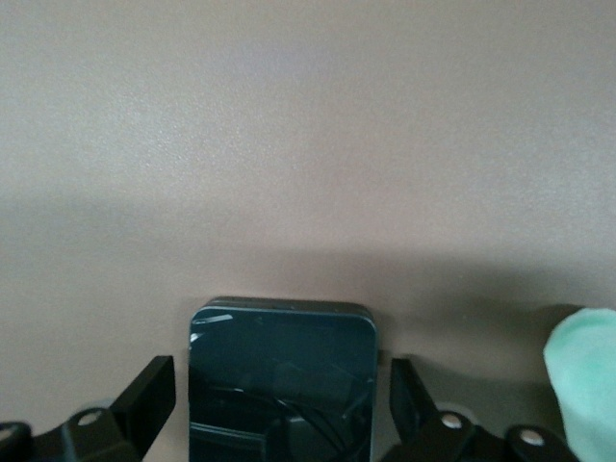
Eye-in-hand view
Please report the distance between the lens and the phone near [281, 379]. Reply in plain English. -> The picture puts the phone near [281, 379] at a depth of 13.8 cm.
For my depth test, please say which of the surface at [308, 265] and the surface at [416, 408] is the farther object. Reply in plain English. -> From the camera's viewpoint, the farther of the surface at [308, 265] and the surface at [416, 408] is the surface at [308, 265].
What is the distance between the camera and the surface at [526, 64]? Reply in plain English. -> In this image, the depth of the surface at [526, 64] is roughly 14.1 cm.
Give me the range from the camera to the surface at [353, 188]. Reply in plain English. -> The surface at [353, 188] lies at roughly 14.9 cm from the camera.
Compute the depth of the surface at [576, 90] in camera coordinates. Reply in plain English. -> The distance from the camera to the surface at [576, 90] is 14.0 cm.
